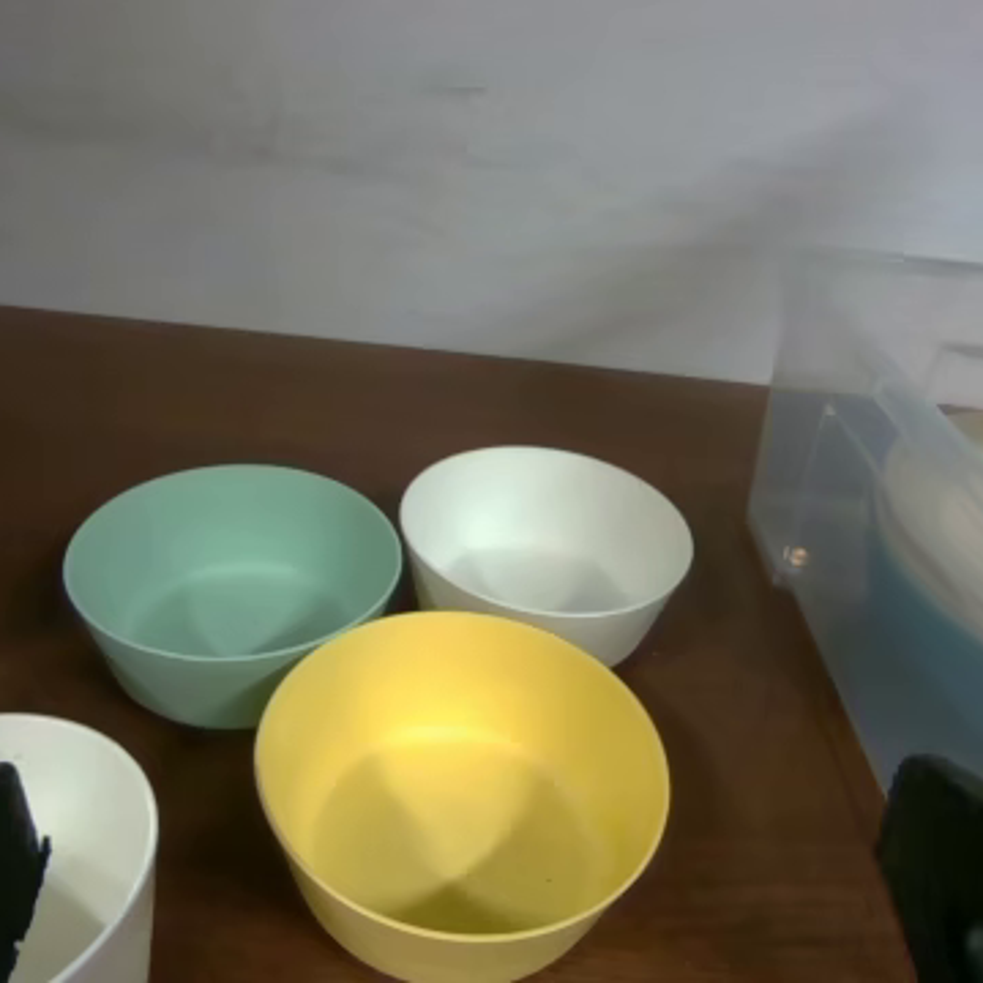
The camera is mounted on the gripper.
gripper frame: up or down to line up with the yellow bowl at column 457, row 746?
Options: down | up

down

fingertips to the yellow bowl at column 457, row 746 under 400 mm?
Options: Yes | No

Yes

